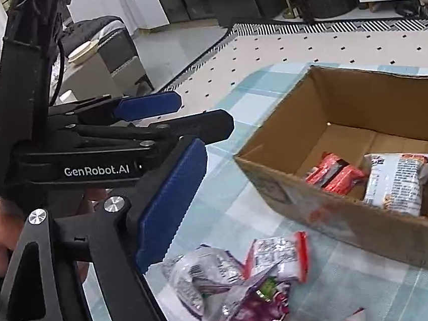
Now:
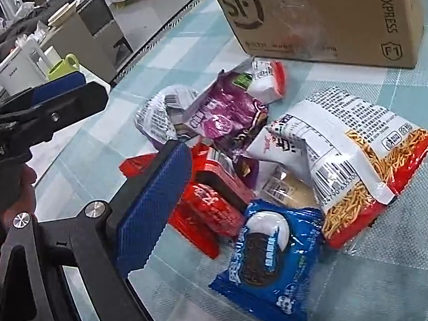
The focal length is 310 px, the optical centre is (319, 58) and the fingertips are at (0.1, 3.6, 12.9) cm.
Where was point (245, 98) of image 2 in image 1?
[271, 306]
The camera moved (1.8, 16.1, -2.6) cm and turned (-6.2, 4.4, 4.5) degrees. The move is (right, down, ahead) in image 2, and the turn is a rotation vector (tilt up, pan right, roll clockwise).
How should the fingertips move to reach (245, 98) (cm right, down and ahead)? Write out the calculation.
Same point in image 1: (271, 306)
Lens distortion: too large to triangulate
Depth: about 24.3 cm
Right of the camera = (x - centre x) * depth / focal length = (245 - 319) * 24.3 / 310 = -5.8 cm
Down from the camera = (y - centre y) * depth / focal length = (98 - 58) * 24.3 / 310 = 3.1 cm
From the fingertips = (right, down, depth) - fingertips = (-5.8, 3.1, 24.3) - (0.1, 3.6, 12.9) = (-5.9, -0.5, 11.4) cm
Between the fingers? no
